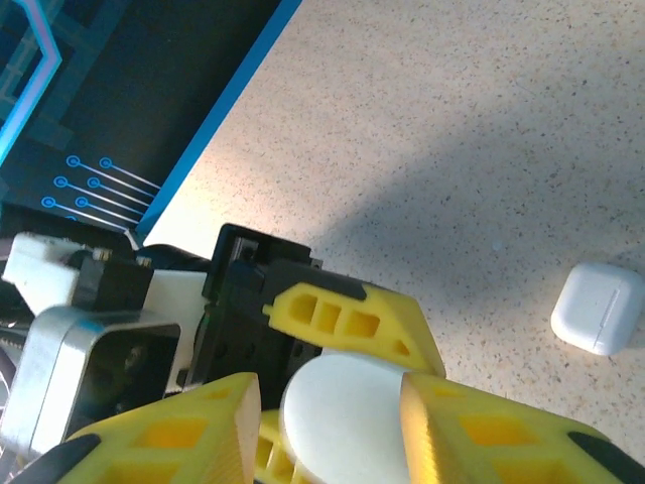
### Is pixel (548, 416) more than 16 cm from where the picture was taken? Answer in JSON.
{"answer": false}

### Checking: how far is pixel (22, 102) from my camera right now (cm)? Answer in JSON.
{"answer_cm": 50.5}

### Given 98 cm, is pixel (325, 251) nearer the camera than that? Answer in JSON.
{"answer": true}

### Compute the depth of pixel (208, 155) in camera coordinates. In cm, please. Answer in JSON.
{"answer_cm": 60.6}

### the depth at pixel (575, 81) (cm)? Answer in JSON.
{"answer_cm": 32.7}

